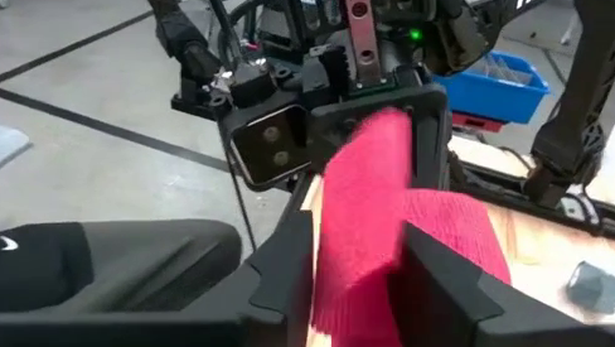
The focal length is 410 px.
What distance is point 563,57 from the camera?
4.153 metres

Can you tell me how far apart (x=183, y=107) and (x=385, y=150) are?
645 millimetres

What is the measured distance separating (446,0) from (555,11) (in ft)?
17.300

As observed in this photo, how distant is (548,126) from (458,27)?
416mm

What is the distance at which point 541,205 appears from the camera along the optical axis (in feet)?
2.095

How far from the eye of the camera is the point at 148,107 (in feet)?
7.232

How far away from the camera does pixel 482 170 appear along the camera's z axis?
0.684 m

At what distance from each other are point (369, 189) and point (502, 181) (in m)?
0.650

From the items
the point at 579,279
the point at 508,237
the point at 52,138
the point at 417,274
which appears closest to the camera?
the point at 417,274

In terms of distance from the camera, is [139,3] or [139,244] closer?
[139,244]

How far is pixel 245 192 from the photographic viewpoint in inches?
70.92

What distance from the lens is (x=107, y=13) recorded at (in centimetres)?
305.8

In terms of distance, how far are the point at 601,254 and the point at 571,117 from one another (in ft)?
0.730

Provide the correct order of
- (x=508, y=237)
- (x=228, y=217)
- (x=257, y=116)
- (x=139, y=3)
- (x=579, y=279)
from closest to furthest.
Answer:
(x=257, y=116) → (x=579, y=279) → (x=508, y=237) → (x=228, y=217) → (x=139, y=3)

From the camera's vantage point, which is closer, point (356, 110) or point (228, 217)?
point (356, 110)

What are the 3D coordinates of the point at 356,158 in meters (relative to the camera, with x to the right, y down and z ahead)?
(0.014, -0.004, 0.117)

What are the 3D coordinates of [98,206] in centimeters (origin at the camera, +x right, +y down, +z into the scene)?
(-83.4, 13.0, 163.8)

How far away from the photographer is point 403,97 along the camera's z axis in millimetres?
163

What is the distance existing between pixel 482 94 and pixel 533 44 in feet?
10.136

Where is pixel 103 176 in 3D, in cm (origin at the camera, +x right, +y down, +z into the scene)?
(-88.0, 1.0, 176.8)

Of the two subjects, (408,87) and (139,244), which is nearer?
(408,87)

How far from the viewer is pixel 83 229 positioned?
2.269 feet

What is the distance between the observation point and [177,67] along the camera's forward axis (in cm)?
259.1
